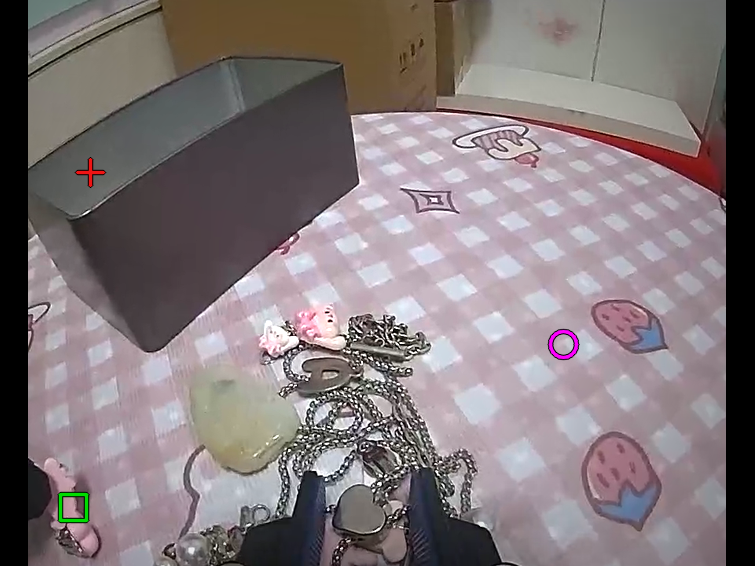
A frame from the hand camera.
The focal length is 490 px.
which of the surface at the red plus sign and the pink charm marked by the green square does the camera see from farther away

The surface at the red plus sign is deeper.

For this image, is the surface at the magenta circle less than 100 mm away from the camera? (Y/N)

N.

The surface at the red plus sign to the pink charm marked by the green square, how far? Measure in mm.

Close to 168 mm.

